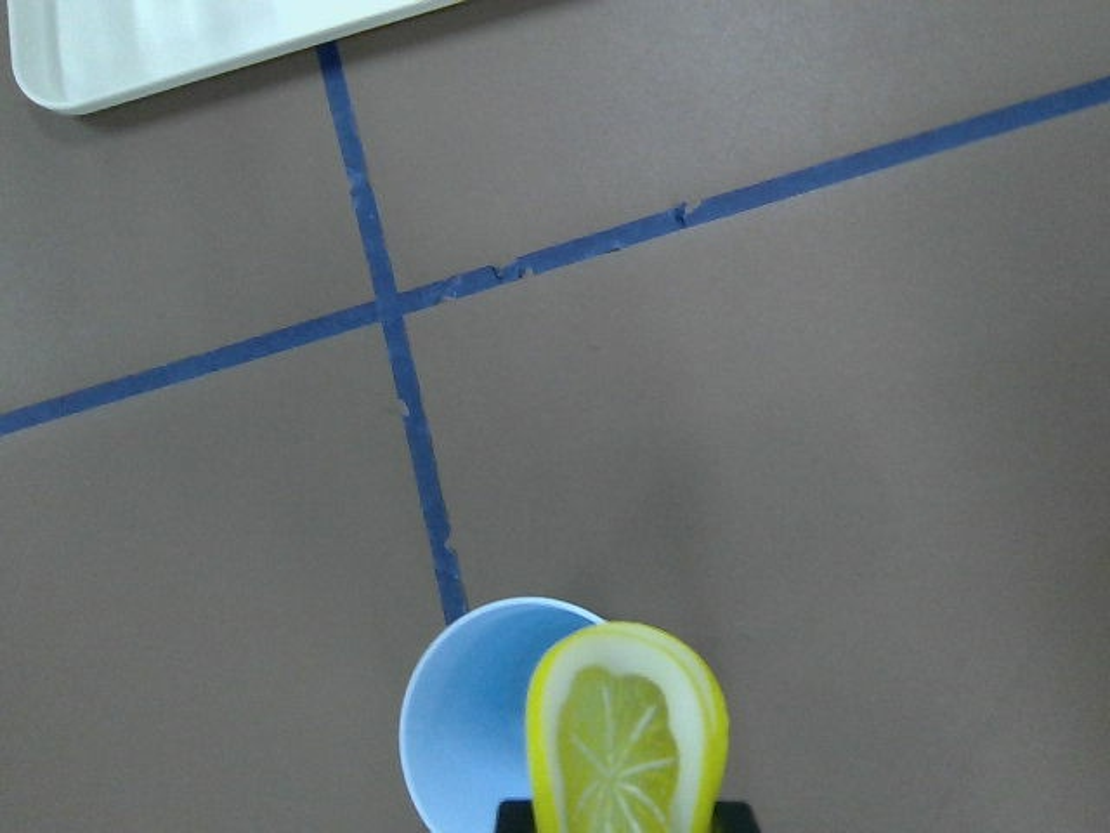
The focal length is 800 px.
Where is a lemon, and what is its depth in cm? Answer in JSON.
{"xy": [626, 719], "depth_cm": 15.0}
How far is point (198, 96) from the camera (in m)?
0.371
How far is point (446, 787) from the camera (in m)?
0.246
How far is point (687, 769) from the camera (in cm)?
14.5
